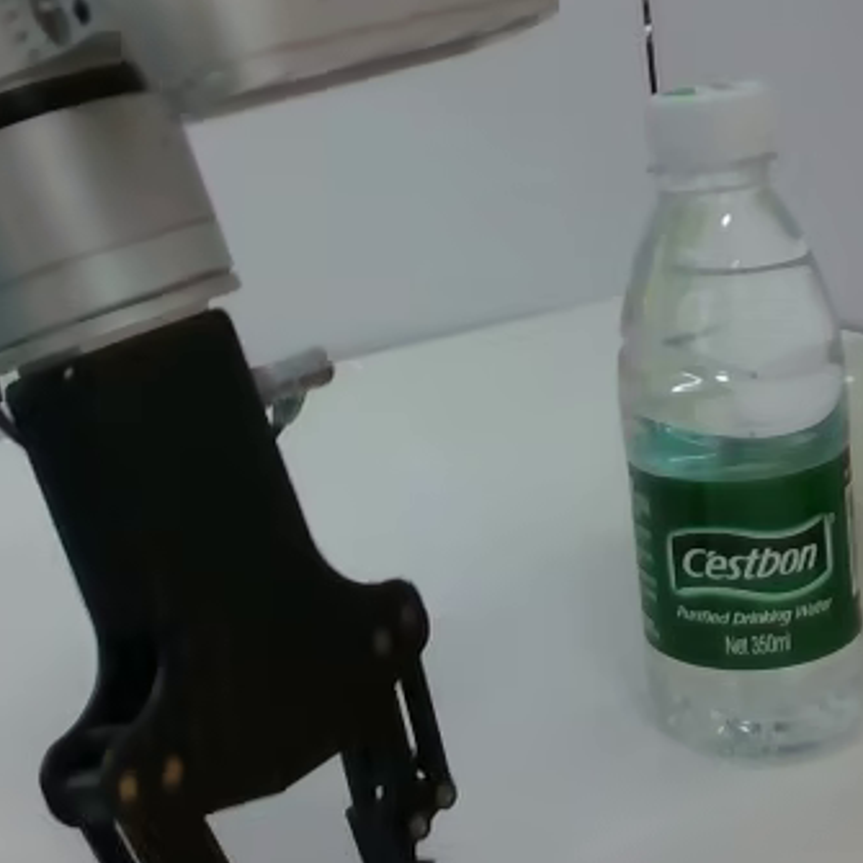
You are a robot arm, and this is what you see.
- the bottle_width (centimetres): 5.7
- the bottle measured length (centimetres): 17.7
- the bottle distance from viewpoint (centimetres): 39.3
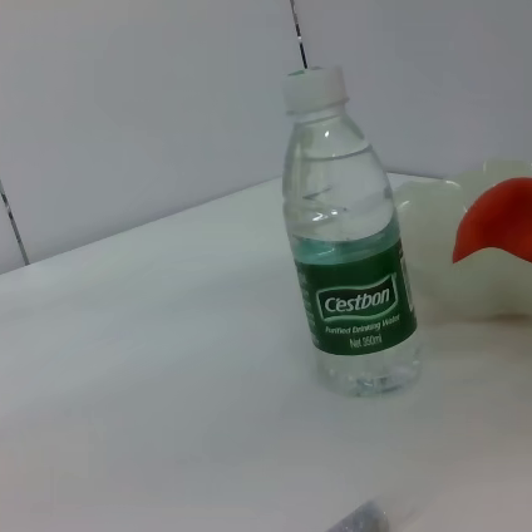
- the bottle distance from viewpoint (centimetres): 38.5
